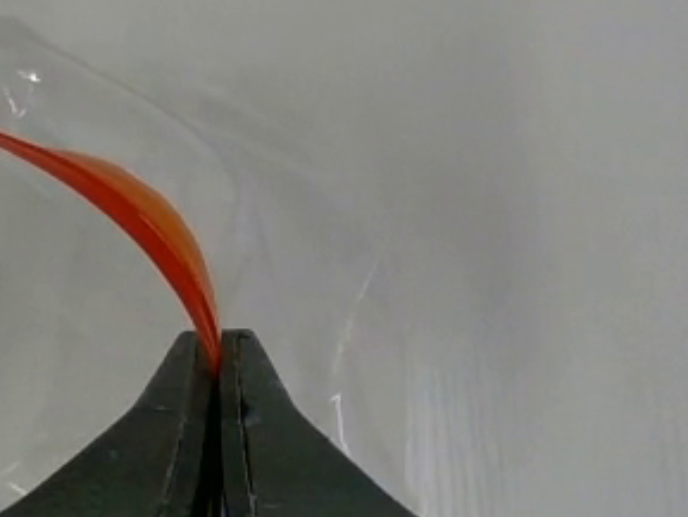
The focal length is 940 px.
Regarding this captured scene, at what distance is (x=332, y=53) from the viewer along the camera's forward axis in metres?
0.380

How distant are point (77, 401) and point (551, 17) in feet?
0.810

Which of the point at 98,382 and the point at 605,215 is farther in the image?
the point at 605,215

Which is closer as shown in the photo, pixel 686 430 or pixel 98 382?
pixel 98 382

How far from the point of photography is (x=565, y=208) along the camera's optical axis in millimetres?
384

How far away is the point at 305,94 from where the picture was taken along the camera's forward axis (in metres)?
0.376

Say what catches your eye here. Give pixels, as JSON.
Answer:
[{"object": "strip", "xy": [101, 187]}]

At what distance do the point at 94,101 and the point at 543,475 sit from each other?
8.92 inches

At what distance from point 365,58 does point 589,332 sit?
140mm

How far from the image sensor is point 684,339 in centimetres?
38.2

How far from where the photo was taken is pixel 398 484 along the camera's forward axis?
14.07 inches

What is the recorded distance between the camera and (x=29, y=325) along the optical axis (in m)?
0.346

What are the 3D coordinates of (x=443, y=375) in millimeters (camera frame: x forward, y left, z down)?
(366, -37, 44)

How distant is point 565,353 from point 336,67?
144mm

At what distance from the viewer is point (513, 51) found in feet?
1.283

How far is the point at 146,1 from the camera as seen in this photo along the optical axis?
1.223 feet

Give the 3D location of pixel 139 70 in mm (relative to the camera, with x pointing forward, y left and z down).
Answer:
(368, 83, -76)

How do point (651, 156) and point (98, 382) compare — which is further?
point (651, 156)
